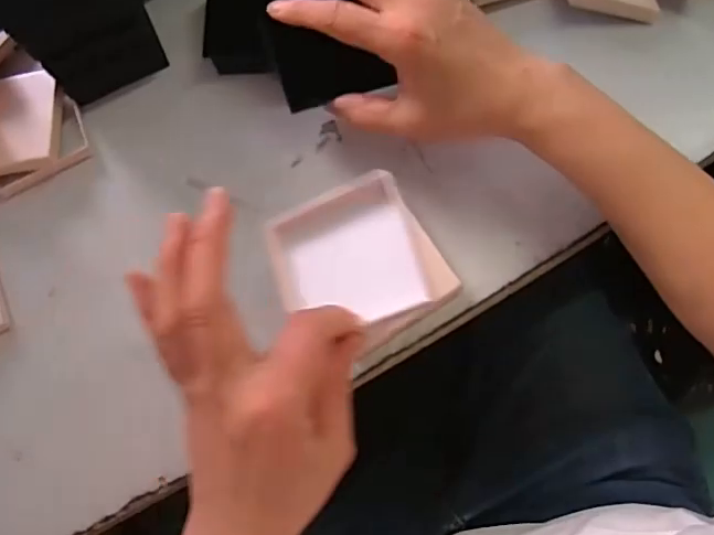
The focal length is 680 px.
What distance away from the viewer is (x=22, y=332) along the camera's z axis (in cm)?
42.3

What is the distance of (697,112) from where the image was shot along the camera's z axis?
460 mm

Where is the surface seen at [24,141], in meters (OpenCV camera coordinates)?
(-0.226, -0.094, 0.429)

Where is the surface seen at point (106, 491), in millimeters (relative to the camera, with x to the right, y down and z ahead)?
(-161, 145, 406)

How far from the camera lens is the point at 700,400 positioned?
2.008ft

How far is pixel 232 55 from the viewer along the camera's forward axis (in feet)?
1.515

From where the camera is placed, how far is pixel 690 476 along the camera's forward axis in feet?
1.617

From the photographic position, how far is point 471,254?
43.2cm

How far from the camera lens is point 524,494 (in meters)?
0.472

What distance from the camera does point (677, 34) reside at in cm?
47.8

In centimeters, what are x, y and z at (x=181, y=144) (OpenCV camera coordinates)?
(-11.8, -8.7, 45.4)

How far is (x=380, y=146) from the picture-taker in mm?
453
